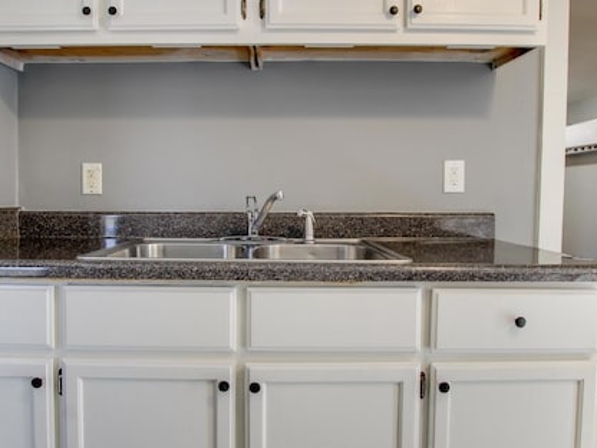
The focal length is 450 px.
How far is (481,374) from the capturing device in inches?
42.1

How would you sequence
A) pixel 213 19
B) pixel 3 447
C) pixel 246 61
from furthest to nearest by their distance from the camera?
pixel 246 61 → pixel 213 19 → pixel 3 447

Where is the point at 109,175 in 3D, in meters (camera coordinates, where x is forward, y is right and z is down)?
(1.58, -0.68, -0.17)

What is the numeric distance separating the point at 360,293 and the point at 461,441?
422 millimetres

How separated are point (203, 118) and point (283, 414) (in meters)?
1.03

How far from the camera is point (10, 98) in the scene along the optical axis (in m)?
1.51

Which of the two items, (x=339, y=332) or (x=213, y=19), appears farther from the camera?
(x=213, y=19)

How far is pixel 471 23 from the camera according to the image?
1323 millimetres

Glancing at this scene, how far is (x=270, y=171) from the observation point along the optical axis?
161 centimetres

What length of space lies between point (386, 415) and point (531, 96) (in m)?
1.23

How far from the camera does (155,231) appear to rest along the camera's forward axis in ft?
5.14

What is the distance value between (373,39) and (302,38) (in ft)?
0.70

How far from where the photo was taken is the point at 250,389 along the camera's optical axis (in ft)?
3.37

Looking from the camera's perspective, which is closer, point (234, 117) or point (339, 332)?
point (339, 332)

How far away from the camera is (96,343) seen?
3.33ft

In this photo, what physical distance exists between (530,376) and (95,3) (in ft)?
4.96

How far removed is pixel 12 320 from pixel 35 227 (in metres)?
0.65

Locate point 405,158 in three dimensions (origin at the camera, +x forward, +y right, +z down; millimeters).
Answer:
(1630, 382, -237)

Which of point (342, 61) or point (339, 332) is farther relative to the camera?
point (342, 61)

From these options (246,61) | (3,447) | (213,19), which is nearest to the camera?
(3,447)

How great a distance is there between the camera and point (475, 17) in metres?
1.32

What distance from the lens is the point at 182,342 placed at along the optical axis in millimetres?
1024

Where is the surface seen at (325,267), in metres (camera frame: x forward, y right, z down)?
(1.02, 0.06, 0.10)
